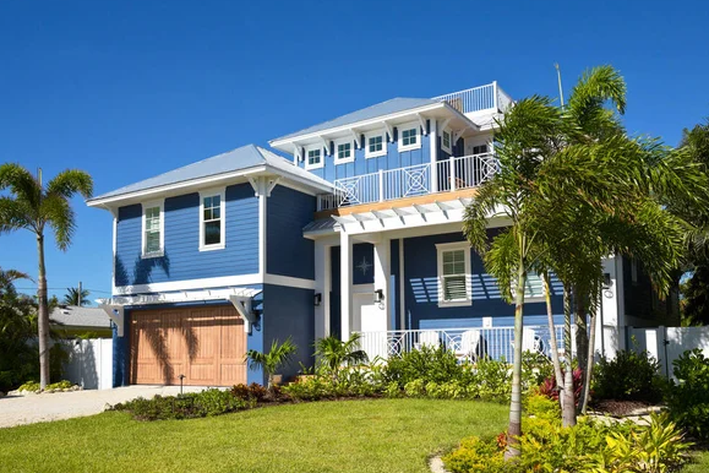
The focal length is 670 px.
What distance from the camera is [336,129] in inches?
827

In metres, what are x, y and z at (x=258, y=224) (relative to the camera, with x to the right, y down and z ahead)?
(-2.48, -0.30, 17.56)

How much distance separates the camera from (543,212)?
7931 mm

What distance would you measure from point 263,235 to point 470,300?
5.55m

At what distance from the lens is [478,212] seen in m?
10.4

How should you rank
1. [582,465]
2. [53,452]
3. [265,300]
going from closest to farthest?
1. [582,465]
2. [53,452]
3. [265,300]

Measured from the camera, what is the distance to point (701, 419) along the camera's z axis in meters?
8.99

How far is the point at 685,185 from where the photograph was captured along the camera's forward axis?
804 centimetres

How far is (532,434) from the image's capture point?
25.6 feet

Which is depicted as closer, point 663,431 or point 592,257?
point 663,431

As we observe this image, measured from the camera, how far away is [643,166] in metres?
7.81

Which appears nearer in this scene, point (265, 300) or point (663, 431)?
point (663, 431)

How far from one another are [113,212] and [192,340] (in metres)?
5.07

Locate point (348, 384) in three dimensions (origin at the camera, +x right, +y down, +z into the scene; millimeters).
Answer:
(-134, 3231, 14782)

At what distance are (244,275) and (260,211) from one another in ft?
5.61

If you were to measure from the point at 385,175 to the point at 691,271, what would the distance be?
10.0 metres

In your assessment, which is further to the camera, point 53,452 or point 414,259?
point 414,259

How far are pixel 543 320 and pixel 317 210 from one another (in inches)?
282

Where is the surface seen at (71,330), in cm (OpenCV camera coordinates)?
(-1324, 438, 3165)

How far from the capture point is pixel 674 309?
76.2 ft

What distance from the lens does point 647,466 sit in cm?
729

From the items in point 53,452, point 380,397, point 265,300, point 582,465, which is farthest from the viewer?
point 265,300

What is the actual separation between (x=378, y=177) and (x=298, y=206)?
2.44m
